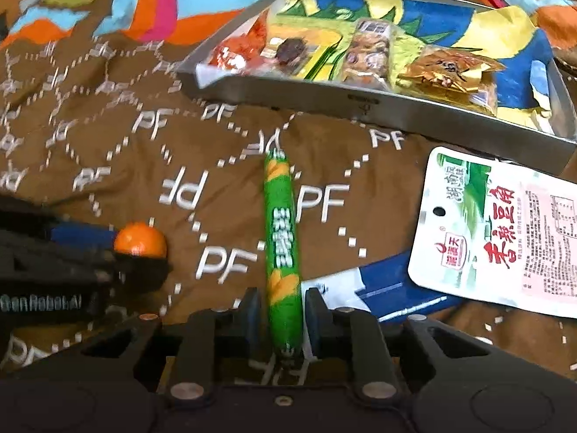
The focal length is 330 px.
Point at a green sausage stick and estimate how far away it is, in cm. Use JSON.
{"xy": [280, 231], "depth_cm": 17.4}
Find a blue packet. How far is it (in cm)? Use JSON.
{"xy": [390, 284], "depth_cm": 16.2}
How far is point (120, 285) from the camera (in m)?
0.135
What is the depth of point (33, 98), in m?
0.294
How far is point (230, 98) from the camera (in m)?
0.280
